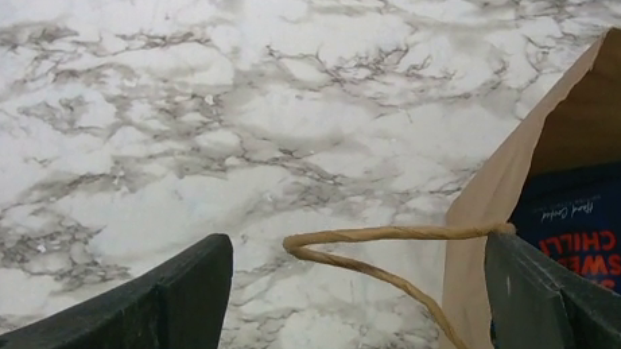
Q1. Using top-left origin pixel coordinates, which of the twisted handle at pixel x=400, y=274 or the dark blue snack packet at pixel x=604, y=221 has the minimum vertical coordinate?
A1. the dark blue snack packet

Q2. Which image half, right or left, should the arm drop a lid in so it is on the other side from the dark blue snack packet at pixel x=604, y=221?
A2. left

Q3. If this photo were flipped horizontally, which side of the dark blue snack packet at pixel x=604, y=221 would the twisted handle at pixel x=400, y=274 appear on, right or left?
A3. right

